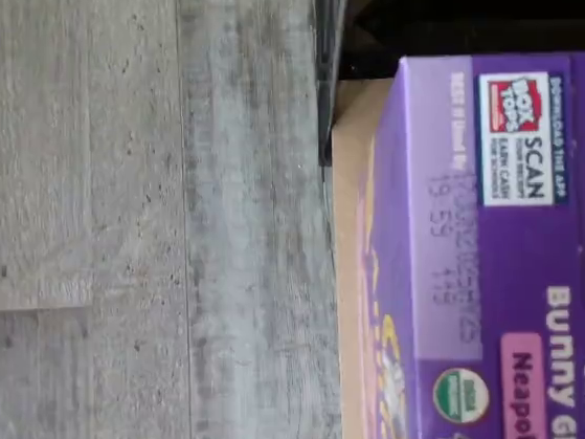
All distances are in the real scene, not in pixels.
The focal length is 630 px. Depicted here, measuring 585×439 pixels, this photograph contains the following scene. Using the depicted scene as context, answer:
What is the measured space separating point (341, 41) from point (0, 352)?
300mm

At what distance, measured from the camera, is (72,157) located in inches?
15.63

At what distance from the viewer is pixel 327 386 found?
0.383m

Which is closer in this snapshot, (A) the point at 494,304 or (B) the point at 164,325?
(A) the point at 494,304

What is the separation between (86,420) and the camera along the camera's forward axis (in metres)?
0.382

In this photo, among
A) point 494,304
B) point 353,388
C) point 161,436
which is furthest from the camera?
point 161,436

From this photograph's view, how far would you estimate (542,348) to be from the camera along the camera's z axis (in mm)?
113

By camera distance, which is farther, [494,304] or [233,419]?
[233,419]

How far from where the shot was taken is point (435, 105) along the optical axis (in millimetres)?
119

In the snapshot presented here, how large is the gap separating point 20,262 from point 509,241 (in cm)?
34.5

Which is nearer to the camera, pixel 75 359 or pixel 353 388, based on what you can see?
pixel 353 388

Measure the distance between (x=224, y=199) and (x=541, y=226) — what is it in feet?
0.960

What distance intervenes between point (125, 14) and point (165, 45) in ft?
0.106

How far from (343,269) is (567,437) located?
20.8 cm

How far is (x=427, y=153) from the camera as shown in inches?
4.65

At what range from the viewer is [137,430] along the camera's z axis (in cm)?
38.1

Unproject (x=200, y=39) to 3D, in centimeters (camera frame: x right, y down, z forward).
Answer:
(-5.8, -11.4, 40.4)

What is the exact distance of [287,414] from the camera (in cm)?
38.2

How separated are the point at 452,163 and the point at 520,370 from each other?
0.039m

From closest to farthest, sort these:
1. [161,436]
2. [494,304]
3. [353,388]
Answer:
1. [494,304]
2. [353,388]
3. [161,436]

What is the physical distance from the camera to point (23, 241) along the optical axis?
393mm

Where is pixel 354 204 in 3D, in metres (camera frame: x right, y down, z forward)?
(0.031, -0.007, 0.317)

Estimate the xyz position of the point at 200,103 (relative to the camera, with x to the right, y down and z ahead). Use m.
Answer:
(-0.058, -0.073, 0.400)
